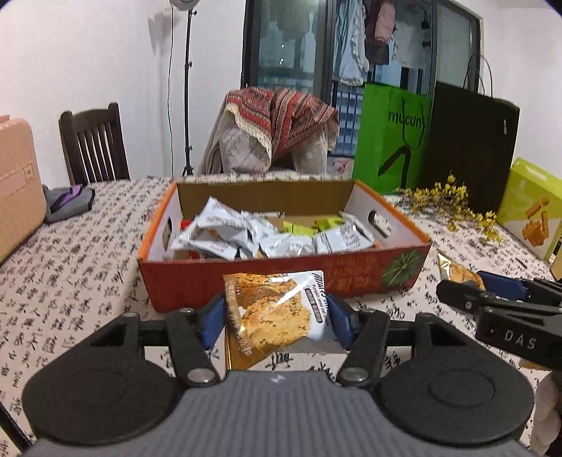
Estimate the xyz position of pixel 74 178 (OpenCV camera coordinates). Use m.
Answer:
(-0.697, -0.189, 0.683)

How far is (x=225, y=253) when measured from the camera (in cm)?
27.2

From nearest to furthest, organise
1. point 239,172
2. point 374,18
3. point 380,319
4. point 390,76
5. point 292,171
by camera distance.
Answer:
point 380,319, point 239,172, point 292,171, point 374,18, point 390,76

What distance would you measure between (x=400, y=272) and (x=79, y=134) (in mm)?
1008

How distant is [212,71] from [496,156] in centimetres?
169.4

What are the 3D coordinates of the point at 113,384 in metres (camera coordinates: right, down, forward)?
(-0.041, 0.037, 0.047)

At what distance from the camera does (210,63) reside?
4.786ft

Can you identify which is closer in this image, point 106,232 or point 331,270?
point 331,270

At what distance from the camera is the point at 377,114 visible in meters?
0.539

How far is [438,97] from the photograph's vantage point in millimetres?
516

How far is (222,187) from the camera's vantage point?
0.432m

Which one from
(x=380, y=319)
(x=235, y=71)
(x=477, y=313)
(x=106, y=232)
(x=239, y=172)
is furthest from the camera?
(x=235, y=71)

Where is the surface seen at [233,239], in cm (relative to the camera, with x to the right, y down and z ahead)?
(-5.0, 0.6, 28.8)

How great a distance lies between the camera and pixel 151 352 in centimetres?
21.2

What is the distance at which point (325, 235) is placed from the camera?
13.42 inches

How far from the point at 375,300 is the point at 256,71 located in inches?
76.38

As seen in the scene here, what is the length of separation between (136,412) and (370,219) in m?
0.430

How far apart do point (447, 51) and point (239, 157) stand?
240.7 cm

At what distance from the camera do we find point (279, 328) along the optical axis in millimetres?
124

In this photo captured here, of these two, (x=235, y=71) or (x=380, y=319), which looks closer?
(x=380, y=319)

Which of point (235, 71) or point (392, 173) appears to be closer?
point (392, 173)

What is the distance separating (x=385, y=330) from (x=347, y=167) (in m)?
3.457

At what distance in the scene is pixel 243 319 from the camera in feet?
0.410
